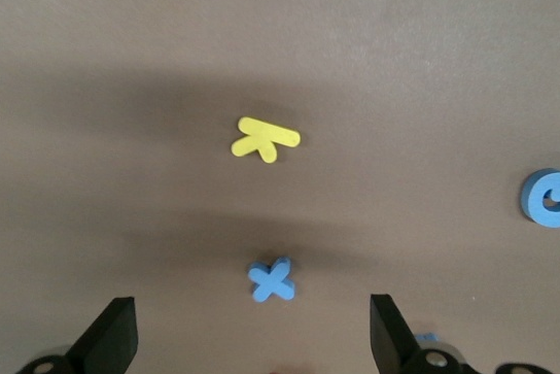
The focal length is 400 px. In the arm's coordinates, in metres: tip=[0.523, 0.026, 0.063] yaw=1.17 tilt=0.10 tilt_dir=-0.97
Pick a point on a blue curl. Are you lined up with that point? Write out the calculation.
Blue curl: pixel (554, 198)
Where the gripper would land: (266, 237)
Offset right in the image ≈ 0.157 m
Offset up in the image ≈ 0.026 m
Image right, in the arm's axes = (cos(yaw), sin(yaw)) = (cos(1.17), sin(1.17)) = (0.390, 0.921)
Image up, in the arm's axes = (-sin(yaw), cos(yaw)) = (-0.921, 0.390)
Move = offset right * image right + offset up * image up = 0.157 * (0.390, 0.921) + 0.026 * (-0.921, 0.390) = (0.037, 0.155) m
Goal = tip + move = (0.523, 0.026) + (0.037, 0.155) = (0.560, 0.181) m
Distance to move = sqrt(0.037^2 + 0.155^2) = 0.159 m
Lined up (within 0.02 m)? 0.159 >= 0.02, so no
